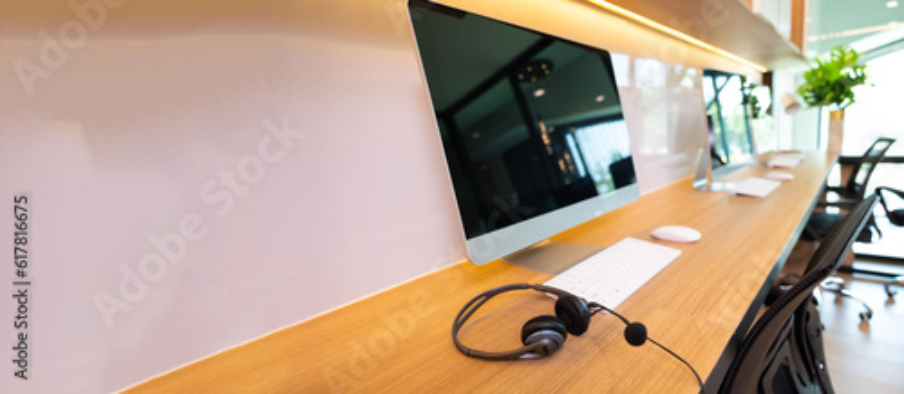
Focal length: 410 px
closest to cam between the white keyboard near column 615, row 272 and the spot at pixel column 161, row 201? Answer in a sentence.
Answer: Checking the white keyboard near column 615, row 272 against the spot at pixel column 161, row 201, the one with less depth is the spot at pixel column 161, row 201.
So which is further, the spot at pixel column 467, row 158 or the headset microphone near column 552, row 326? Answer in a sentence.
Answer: In terms of distance to the camera, between the spot at pixel column 467, row 158 and the headset microphone near column 552, row 326 the larger belongs to the spot at pixel column 467, row 158.
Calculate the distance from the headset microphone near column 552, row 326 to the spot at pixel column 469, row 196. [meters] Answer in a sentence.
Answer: The Euclidean distance from the headset microphone near column 552, row 326 to the spot at pixel column 469, row 196 measures 0.19 m.
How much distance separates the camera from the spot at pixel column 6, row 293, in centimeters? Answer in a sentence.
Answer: Measured from the camera, the spot at pixel column 6, row 293 is 45 cm away.
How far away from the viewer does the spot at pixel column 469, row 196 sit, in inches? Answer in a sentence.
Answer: The camera is separated from the spot at pixel column 469, row 196 by 22 in.
